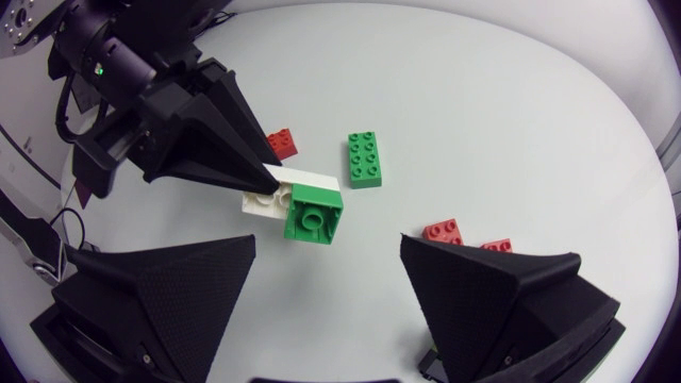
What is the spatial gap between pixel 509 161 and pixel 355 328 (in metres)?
0.258

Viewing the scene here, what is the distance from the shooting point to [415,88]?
12.95 inches

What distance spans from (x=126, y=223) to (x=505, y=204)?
0.565 metres

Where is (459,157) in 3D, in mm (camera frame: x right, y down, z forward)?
(151, -25, 258)

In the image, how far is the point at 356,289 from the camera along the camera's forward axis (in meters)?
0.208

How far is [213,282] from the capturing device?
2.84 inches

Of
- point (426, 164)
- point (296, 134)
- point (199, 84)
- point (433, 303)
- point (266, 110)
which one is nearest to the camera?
point (433, 303)

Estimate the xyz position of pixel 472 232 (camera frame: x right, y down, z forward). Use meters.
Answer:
(0.143, 0.054, 0.212)

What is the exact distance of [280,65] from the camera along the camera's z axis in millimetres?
433

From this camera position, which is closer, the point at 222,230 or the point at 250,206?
the point at 250,206

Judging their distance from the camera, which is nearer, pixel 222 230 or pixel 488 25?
pixel 222 230

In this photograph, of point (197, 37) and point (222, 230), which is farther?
point (197, 37)

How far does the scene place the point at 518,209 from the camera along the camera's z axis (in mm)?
210

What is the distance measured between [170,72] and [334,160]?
21.1 cm

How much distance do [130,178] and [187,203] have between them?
0.219m

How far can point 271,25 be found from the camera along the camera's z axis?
582mm

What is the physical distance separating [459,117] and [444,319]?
0.288m

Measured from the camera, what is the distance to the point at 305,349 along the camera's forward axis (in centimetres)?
18.5

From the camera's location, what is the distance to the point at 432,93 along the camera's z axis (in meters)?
0.319

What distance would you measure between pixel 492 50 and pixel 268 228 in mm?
517

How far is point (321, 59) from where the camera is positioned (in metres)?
0.415

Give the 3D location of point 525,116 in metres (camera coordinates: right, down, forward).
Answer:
(0.290, -0.094, 0.268)

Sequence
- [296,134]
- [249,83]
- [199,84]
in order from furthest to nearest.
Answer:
[249,83]
[296,134]
[199,84]
